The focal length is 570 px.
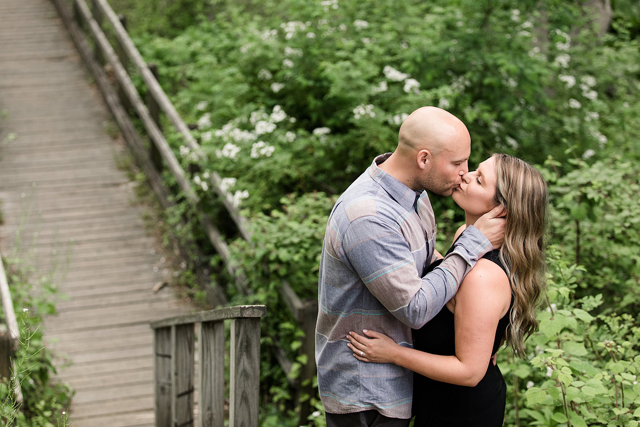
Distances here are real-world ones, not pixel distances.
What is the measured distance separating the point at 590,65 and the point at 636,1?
6.18 m

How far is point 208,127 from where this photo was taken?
5.94m

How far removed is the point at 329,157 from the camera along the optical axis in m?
5.24

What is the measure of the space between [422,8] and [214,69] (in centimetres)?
254

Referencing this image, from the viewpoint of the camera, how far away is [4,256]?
534 centimetres

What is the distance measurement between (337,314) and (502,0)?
405 centimetres

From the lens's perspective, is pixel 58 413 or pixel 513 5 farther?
pixel 513 5

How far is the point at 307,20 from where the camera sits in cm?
594

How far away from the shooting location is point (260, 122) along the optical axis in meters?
5.04

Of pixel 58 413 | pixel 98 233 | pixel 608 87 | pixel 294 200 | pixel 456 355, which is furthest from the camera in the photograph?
pixel 608 87

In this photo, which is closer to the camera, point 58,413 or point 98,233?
point 58,413

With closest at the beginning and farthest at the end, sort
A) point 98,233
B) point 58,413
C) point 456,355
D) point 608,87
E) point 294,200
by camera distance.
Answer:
point 456,355 → point 58,413 → point 294,200 → point 98,233 → point 608,87

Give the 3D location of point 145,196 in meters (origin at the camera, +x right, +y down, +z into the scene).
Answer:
(-2.01, -0.20, 6.50)

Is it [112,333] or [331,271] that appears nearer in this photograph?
[331,271]

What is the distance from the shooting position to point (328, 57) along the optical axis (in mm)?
5637

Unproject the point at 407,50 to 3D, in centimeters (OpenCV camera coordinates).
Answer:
(82, -153, 531)

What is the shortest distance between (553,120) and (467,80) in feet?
3.47

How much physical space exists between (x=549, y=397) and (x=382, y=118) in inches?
113

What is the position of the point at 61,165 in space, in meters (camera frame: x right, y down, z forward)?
(-3.09, -0.57, 6.71)

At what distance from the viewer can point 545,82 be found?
5446 millimetres

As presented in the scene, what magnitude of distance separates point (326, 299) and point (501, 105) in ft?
11.5

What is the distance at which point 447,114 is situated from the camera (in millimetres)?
1968

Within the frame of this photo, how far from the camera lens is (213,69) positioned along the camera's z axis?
6.86m
